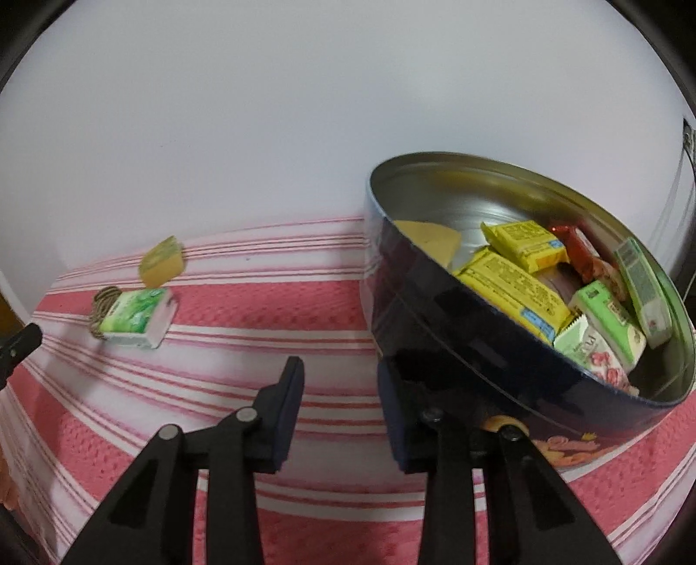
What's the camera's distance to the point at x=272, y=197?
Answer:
Maybe 30.9 centimeters.
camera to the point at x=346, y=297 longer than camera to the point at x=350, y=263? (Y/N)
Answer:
N
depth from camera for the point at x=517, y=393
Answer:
Looks like 6.5 centimeters.
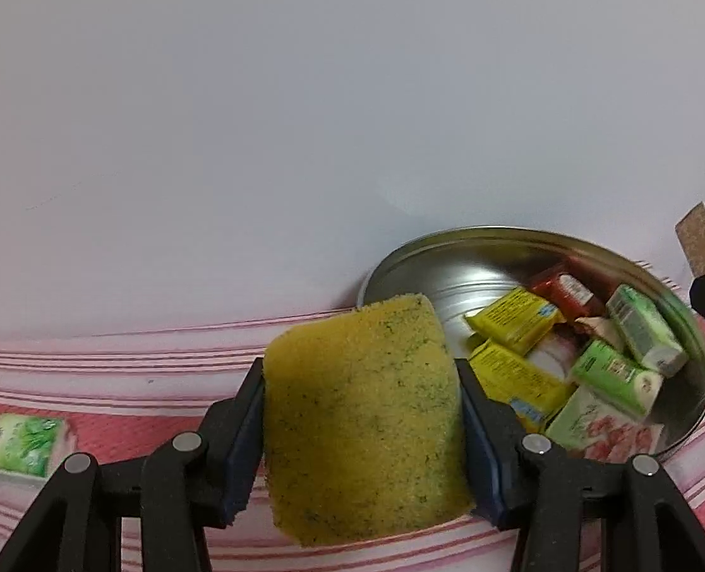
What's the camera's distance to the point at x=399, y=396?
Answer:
Maybe 9.6 centimeters.
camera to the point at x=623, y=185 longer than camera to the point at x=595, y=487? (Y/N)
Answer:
Y
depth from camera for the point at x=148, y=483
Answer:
Looks like 6.5 centimeters.
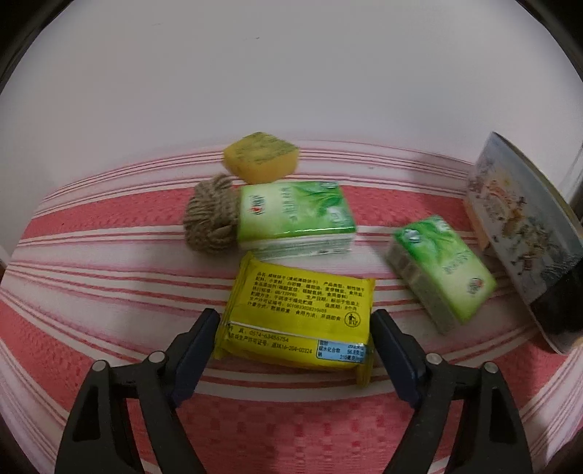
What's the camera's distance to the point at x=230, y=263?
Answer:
Maybe 15.3 centimeters.
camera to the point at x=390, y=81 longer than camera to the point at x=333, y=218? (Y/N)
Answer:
Y
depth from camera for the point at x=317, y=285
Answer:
Looks like 11.2 centimeters.
